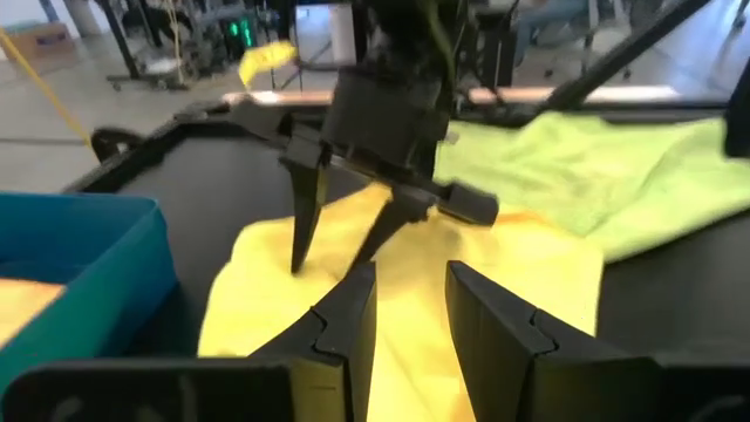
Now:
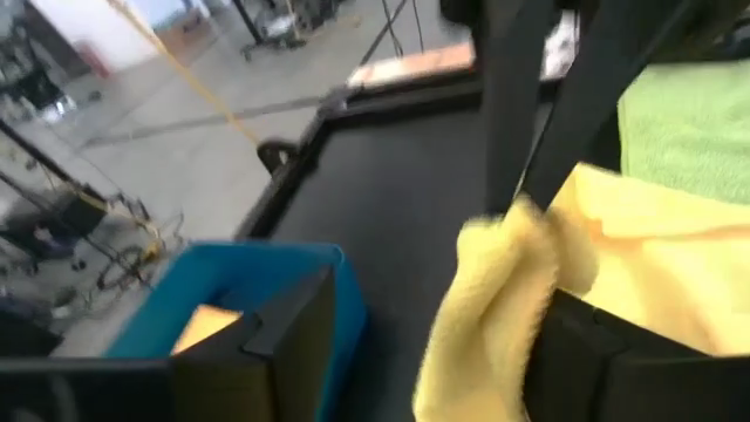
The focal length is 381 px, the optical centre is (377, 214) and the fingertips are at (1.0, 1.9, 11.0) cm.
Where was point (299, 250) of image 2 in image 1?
[109, 203]
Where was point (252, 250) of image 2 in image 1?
[54, 199]
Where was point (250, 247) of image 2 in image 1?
[53, 197]
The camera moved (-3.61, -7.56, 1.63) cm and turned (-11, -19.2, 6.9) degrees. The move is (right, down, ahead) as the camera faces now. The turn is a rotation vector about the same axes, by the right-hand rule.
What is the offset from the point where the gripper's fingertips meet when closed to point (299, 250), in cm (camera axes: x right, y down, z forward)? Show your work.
In image 1: (109, 203)
Lens distortion: small
With the camera's turn undone = (109, 203) rotated by (11, 19.2, -6.9) degrees = (262, 157)
Shift in y = 157 - 250 = -93 px
Pixels from centre = 157 - 214 = -57 px
Depth = (focal length · move down - pixels from centre · move ahead) / shift = (381 · (-7.56) - (-57) · 1.63) / (-93) = (-2880.36 - (-92.91)) / (-93) = -2787.45 / (-93) = 30.0 cm
Right of the camera = (x - centre x) · depth / focal length = (299 - 377) · 30.0 / 381 = -6.1 cm
Down from the camera = (y - centre y) · depth / focal length = (250 - 214) · 30.0 / 381 = 2.8 cm
Offset = (right, down, depth) - fingertips = (-6.1, 2.8, 30.0) - (1.0, 1.9, 11.0) = (-7.1, 0.9, 19.0) cm
Between the fingers? no
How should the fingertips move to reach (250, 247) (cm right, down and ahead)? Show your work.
In image 1: (53, 197)
Lens distortion: small
With the camera's turn undone = (53, 197) rotated by (11, 19.2, -6.9) degrees = (222, 158)
Shift in y = 158 - 247 = -89 px
Pixels from centre = 158 - 214 = -56 px
Depth = (focal length · move down - pixels from centre · move ahead) / shift = (381 · (-7.56) - (-56) · 1.63) / (-89) = (-2880.36 - (-91.28)) / (-89) = -2789.08 / (-89) = 31.3 cm
Right of the camera = (x - centre x) · depth / focal length = (250 - 377) · 31.3 / 381 = -10.4 cm
Down from the camera = (y - centre y) · depth / focal length = (247 - 214) · 31.3 / 381 = 2.7 cm
Offset = (right, down, depth) - fingertips = (-10.4, 2.7, 31.3) - (1.0, 1.9, 11.0) = (-11.4, 0.8, 20.3) cm
Between the fingers? no
